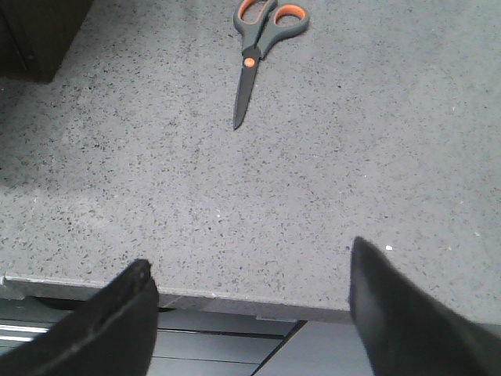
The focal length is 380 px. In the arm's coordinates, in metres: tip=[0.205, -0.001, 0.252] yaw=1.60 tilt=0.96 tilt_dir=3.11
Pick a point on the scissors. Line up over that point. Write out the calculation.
Scissors: at (261, 33)
Where the gripper would land: (237, 366)
Gap right in the picture ≈ 0.023 m
Gap up in the picture ≈ 0.315 m
Picture right, in the arm's axes = (cos(yaw), sin(yaw)) = (cos(1.60), sin(1.60)) = (-0.029, 1.000)
Picture up, in the arm's axes = (-sin(yaw), cos(yaw)) = (-1.000, -0.029)
Move = gap right · picture right + gap up · picture up = 0.023 · (-0.029, 1.000) + 0.315 · (-1.000, -0.029) = (-0.316, 0.014) m
Target = tip + move = (0.205, -0.001) + (-0.316, 0.014) = (-0.111, 0.013) m
Distance to move = √((-0.316)² + 0.014²) = 0.316 m
Lined up before moving (within 0.02 m)? 0.316 ≥ 0.02, so no
